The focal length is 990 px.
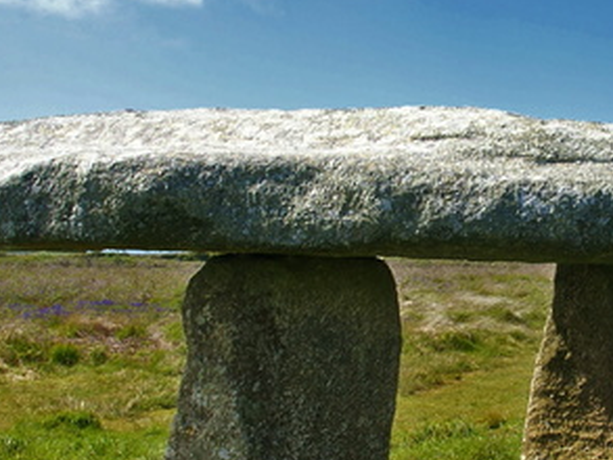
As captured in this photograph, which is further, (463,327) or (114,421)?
(463,327)

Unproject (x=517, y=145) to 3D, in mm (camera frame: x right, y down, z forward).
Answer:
(956, -386, 4428)

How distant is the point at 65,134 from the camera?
5584 mm

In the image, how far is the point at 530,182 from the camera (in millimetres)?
4262

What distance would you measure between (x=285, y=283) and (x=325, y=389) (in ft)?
1.94

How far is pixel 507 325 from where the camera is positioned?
20.6m

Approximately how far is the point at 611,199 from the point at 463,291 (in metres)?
25.1

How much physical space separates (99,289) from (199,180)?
2718 centimetres

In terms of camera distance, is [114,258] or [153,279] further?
[114,258]

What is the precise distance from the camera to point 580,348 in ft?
25.2

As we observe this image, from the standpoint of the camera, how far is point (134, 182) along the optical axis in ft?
14.5

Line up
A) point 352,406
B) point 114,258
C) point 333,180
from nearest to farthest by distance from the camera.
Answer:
point 333,180, point 352,406, point 114,258

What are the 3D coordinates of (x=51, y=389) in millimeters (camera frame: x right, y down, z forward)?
(-3600, 2309, 15003)

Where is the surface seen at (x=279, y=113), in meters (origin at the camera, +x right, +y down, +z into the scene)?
(-0.14, -0.63, 5.50)

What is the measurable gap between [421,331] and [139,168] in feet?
50.0

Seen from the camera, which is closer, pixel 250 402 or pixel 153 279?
pixel 250 402

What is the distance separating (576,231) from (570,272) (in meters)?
3.66

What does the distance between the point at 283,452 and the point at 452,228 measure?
1.62 meters

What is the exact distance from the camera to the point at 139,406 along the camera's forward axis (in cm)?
1362

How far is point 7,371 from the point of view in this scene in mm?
16090

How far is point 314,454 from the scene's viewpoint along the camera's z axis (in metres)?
5.18

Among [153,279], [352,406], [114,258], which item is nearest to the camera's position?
[352,406]

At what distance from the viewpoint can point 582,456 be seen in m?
7.56
